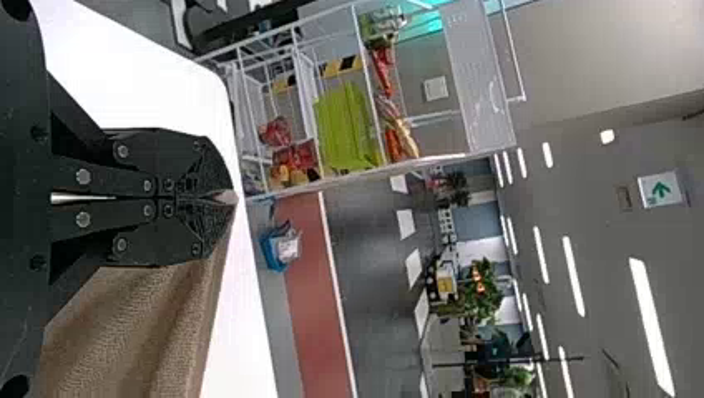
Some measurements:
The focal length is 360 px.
[request] Taking depth into account, what's the distance between the point at 674,249 and the point at 633,35?
Options: 1.08 meters | 1.96 meters
[reply] 1.96 meters
[request] Please report the distance between the lens and the point at 664,257.
Options: 0.83 meters | 2.98 meters | 1.57 meters
[reply] 2.98 meters
[request] Give me the range from the camera to the point at 394,126.
Options: 1.46 meters | 3.09 meters
[reply] 1.46 meters
